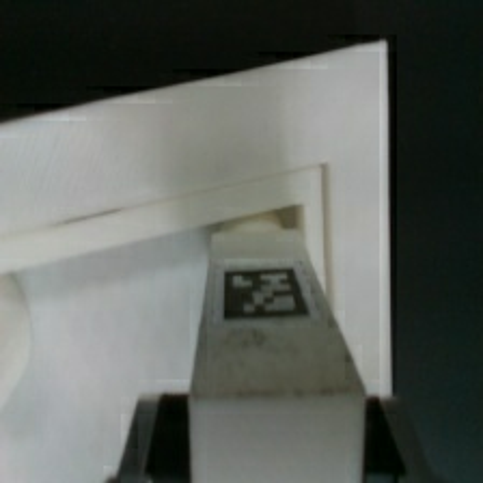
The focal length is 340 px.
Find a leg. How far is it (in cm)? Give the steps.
Location: (270, 346)
Edges: (197, 348), (348, 348)
Size in the image = 348 - 197 = 151 px
Real size: about 3.0 cm
Depth = focal length * real size / size in the image = 340 * 3.0 / 151 = 6.8 cm
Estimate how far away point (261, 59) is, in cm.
13.7
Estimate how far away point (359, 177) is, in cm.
11.6
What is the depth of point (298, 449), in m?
0.062
